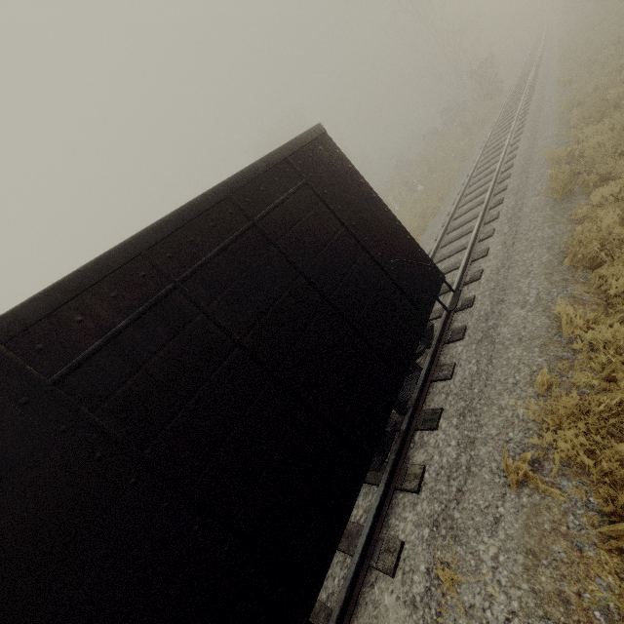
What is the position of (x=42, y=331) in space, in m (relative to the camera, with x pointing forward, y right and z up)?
(2.48, -2.14, -0.16)

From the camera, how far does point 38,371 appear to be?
7.86 feet

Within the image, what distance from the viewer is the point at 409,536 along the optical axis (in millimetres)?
4035

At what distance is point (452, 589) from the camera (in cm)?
337

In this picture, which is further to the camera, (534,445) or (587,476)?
(534,445)

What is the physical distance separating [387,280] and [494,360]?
7.86 feet

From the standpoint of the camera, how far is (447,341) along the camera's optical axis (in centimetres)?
648

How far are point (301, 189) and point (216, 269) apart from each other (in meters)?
2.01

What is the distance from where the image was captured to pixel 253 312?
3578mm

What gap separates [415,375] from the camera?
5520mm

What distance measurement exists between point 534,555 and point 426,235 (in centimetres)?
1243

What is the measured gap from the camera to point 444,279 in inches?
238

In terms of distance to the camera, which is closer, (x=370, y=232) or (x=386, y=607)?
(x=386, y=607)

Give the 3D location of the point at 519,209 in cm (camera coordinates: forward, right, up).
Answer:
(901, 598, 297)

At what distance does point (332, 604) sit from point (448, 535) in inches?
71.3

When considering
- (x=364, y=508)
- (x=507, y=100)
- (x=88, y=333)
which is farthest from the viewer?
(x=507, y=100)

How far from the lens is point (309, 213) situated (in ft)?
15.1

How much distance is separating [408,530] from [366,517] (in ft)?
2.70

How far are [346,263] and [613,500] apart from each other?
4044 millimetres

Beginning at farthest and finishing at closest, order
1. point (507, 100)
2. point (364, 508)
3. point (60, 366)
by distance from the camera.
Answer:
1. point (507, 100)
2. point (364, 508)
3. point (60, 366)

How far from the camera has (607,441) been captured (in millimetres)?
3697

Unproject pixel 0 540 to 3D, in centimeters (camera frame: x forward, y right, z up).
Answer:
(202, -201, -148)

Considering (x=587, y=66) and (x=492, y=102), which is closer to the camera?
(x=587, y=66)
